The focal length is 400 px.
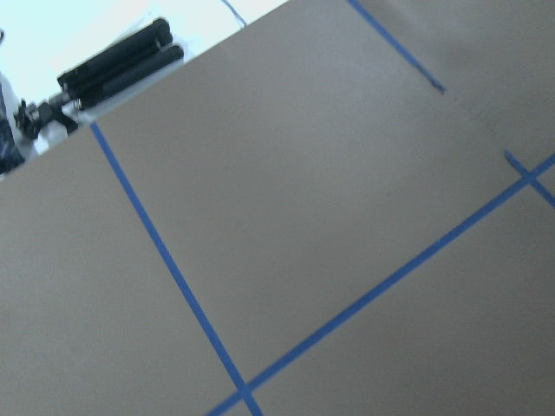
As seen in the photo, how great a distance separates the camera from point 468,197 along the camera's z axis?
481mm

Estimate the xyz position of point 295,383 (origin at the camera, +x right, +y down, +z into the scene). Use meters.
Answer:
(0.018, 0.183, 0.426)

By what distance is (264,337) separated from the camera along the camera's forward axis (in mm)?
447

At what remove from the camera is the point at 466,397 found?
40.3 centimetres

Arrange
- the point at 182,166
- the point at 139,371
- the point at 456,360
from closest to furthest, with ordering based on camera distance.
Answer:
the point at 456,360, the point at 139,371, the point at 182,166

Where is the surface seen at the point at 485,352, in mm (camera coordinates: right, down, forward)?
(214, 147, 417)

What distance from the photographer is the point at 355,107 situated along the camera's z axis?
54.6 centimetres

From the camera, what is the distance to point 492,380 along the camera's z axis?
0.406 metres

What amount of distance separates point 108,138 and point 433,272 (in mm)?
461

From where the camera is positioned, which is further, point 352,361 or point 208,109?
point 208,109

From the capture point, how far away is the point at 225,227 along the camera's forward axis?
0.501 m

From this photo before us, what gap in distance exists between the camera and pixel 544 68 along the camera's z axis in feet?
1.765

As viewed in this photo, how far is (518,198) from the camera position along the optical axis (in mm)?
474

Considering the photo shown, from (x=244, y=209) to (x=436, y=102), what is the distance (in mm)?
292

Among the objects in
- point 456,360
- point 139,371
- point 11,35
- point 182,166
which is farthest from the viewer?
point 11,35

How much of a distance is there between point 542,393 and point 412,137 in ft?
1.032

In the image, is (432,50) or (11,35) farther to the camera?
(11,35)

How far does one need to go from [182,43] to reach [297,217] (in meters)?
0.353

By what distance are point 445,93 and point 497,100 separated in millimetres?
66

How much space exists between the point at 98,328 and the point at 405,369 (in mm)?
348

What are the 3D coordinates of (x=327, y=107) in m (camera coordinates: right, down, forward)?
(0.067, -0.140, 0.550)

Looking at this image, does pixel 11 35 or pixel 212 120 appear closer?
pixel 212 120

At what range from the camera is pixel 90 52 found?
0.647m
